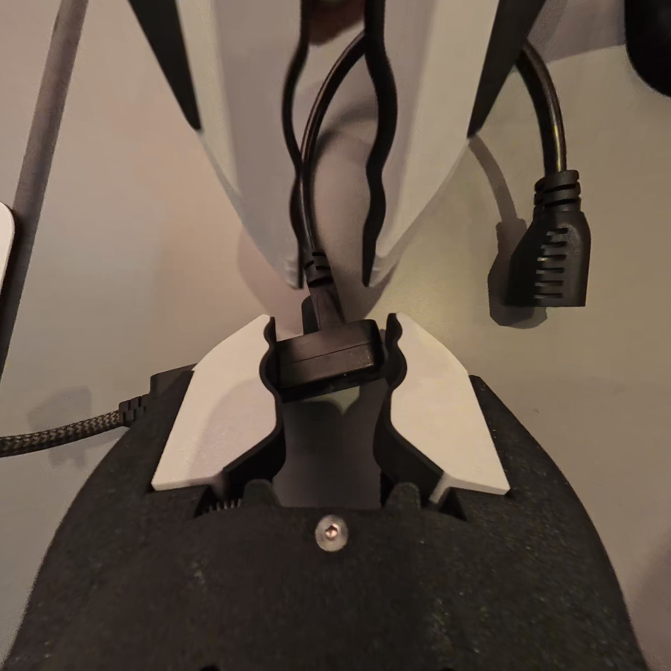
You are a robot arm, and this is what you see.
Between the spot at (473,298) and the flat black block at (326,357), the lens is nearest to the flat black block at (326,357).
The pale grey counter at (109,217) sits 19.4 centimetres from the camera.
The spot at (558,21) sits 18.2 centimetres from the camera.
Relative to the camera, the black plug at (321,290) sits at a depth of 14.5 centimetres.
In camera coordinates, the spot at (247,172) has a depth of 8.0 centimetres.
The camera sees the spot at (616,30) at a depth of 17.7 centimetres.
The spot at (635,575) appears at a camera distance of 13.9 centimetres.
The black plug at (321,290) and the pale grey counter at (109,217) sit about 16.7 centimetres from each other.
